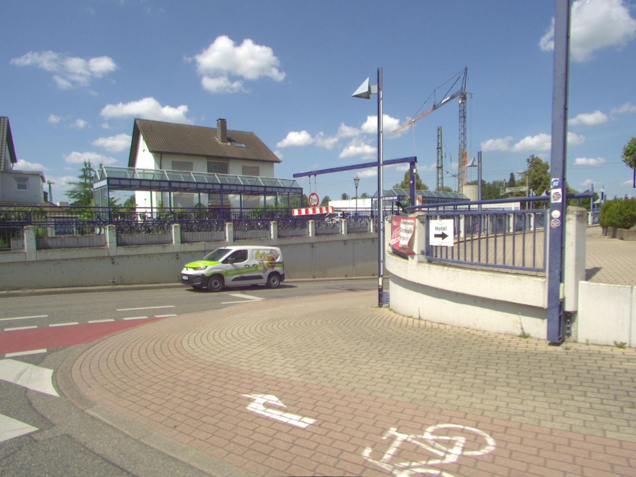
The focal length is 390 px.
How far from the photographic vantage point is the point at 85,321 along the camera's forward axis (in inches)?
328

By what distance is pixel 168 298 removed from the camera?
508 inches

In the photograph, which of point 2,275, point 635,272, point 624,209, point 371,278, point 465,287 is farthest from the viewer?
point 371,278

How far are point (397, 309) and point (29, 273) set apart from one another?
1302cm

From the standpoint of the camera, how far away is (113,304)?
36.6 ft

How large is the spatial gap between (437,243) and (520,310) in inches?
69.0

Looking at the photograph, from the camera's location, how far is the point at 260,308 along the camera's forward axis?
10272mm

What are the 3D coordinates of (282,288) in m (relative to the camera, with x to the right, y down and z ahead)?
(-1.57, 2.15, 17.38)

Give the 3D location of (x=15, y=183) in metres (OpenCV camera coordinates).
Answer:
(-23.47, -4.07, 30.44)

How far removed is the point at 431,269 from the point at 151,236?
44.5ft

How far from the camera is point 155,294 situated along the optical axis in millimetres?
14028

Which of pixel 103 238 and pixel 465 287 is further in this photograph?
pixel 103 238

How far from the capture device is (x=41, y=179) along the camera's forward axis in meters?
31.3

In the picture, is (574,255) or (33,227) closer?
(574,255)

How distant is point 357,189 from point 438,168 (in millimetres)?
19091

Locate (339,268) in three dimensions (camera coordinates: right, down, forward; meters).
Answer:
(1.28, 1.77, 23.44)

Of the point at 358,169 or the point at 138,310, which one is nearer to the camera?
the point at 138,310

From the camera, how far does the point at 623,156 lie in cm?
2263

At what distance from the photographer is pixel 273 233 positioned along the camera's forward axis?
20.2m

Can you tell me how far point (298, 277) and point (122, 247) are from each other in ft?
29.9

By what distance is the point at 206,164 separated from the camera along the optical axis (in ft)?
120

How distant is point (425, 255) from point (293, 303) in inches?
209

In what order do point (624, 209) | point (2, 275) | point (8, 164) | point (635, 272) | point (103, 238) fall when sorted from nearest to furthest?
point (635, 272) < point (624, 209) < point (2, 275) < point (103, 238) < point (8, 164)
